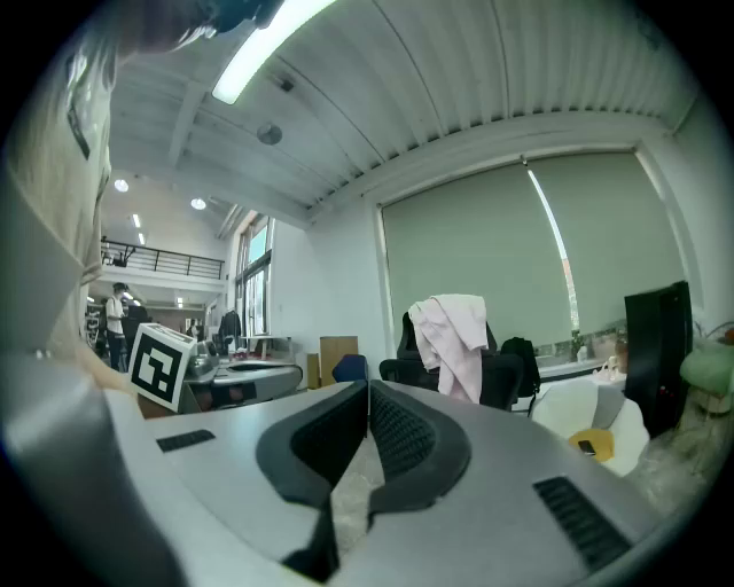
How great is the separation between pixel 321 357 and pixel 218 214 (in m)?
6.973

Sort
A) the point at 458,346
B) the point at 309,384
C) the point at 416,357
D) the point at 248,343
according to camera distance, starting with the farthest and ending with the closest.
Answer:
the point at 248,343 → the point at 309,384 → the point at 416,357 → the point at 458,346

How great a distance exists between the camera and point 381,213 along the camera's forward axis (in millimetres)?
2133

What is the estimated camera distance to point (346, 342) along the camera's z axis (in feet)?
6.495

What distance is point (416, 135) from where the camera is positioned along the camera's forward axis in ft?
4.691

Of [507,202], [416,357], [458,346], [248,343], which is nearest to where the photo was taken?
[458,346]

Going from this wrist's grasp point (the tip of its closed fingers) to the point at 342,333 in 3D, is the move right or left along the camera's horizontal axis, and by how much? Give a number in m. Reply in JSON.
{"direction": "left", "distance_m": 0.321}

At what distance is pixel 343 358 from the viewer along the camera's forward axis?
1804 mm

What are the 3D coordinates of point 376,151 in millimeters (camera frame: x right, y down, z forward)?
(84, -1599, 1636)

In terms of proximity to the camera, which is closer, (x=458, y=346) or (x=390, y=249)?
(x=458, y=346)

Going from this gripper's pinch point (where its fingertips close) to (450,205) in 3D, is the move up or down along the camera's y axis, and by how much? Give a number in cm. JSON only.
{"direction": "up", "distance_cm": 100.3}

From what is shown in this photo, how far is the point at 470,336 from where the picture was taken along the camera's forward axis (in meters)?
0.402

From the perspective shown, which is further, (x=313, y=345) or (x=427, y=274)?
(x=313, y=345)

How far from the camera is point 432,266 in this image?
5.677 feet

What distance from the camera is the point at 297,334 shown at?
101.18 inches

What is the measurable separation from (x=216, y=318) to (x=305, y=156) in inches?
283.72

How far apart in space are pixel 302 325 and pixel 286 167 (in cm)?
216.1

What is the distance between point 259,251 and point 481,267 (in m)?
5.289

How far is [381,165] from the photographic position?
1830 millimetres

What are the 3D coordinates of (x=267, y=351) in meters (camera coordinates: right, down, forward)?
(-1.610, 0.920, 2.450)

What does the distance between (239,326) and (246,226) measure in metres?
3.679

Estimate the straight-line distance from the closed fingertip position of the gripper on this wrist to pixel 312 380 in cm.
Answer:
248.6

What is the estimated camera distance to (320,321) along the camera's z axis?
229.4 cm

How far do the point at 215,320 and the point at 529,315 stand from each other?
8.832 meters

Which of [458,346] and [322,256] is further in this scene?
[322,256]

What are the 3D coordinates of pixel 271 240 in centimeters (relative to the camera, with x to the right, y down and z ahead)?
(-251.3, -137.0, 400.0)

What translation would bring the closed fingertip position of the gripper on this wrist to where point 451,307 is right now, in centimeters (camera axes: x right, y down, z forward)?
(23.8, -1.3, 35.5)
